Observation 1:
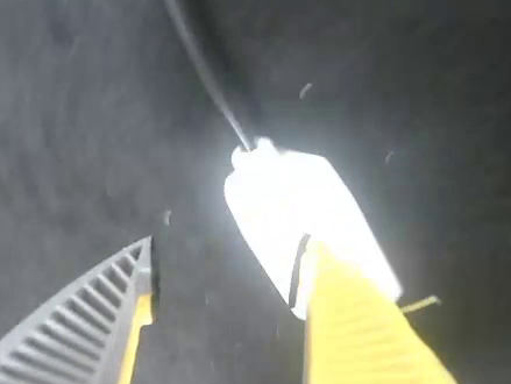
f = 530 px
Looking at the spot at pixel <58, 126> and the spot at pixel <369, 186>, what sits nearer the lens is the spot at pixel <58, 126>.
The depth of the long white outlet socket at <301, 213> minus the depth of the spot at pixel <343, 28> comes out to 2.5 centimeters.
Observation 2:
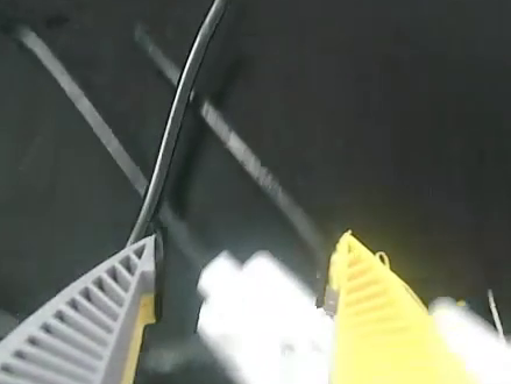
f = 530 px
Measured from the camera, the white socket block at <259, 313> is 15.1 centimeters away.
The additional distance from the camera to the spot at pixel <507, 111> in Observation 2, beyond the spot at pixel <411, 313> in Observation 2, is 7.9 centimeters.
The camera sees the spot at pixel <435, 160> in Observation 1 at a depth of 15.4 centimeters.
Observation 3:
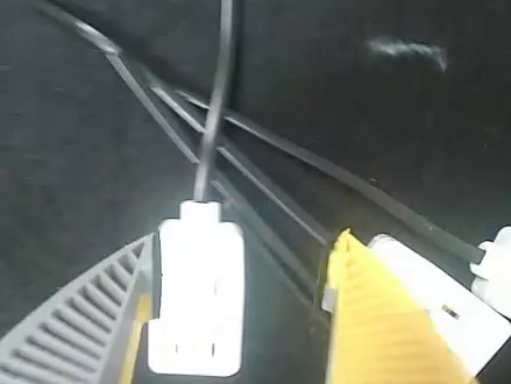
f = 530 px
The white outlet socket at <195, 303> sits 14.8 centimeters from the camera.
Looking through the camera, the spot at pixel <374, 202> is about 17.4 centimeters away.
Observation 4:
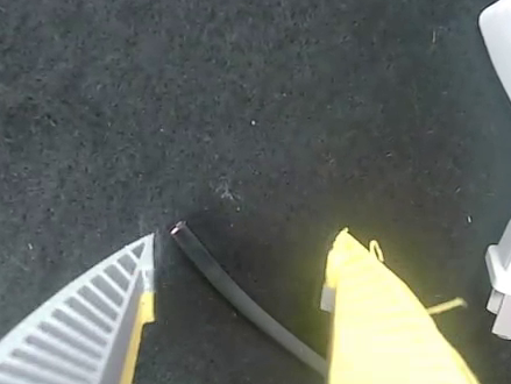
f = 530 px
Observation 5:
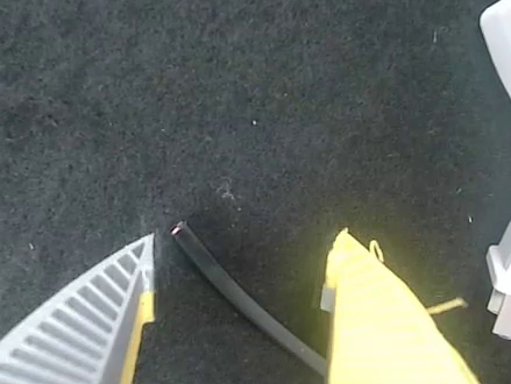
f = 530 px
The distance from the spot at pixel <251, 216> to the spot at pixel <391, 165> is 4.0 centimeters.
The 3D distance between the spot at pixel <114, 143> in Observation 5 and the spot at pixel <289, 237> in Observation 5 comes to 5.1 centimeters.
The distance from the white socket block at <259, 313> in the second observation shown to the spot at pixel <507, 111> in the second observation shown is 10.6 centimeters.
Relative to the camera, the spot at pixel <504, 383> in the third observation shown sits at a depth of 19.0 centimeters.
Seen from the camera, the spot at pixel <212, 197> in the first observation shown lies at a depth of 15.0 centimeters.
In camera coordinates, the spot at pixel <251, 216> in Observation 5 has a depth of 13.8 centimeters.
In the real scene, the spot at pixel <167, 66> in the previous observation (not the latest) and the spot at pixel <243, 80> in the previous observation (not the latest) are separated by 2.0 centimeters, point to point.
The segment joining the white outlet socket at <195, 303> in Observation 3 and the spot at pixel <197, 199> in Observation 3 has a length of 3.4 centimeters.
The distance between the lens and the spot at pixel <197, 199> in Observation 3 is 16.6 centimeters.
